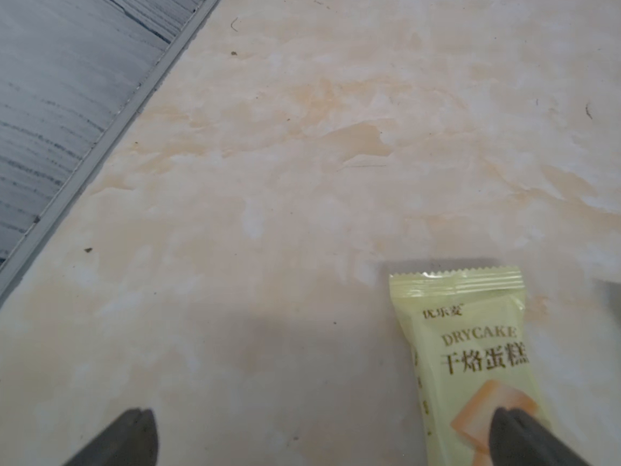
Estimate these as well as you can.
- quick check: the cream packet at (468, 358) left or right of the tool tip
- right
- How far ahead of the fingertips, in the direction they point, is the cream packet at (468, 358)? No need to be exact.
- 3 centimeters
